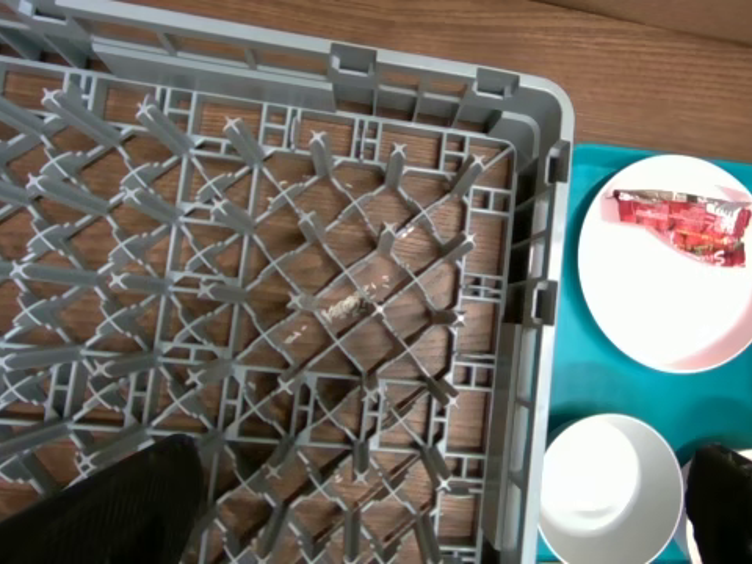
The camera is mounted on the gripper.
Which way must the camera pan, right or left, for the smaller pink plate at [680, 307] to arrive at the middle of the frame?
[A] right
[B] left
A
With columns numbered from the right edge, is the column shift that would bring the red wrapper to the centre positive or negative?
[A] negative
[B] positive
B
